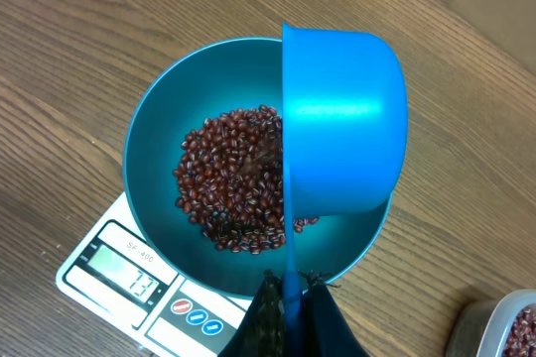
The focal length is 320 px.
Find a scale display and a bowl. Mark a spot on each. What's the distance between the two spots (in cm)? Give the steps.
Scale display: pixel (108, 263), depth ≈ 24.1 cm
Bowl: pixel (224, 78), depth ≈ 23.5 cm
Difference in the image plane ≈ 16.4 cm
Depth difference = 24.1 - 23.5 = 0.6 cm
Total distance = √(difference in the image plane² + depth difference²) = √(16.4² + 0.6²) = 16.4 cm
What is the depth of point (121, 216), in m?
0.247
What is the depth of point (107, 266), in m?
0.241
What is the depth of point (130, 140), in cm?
18.4
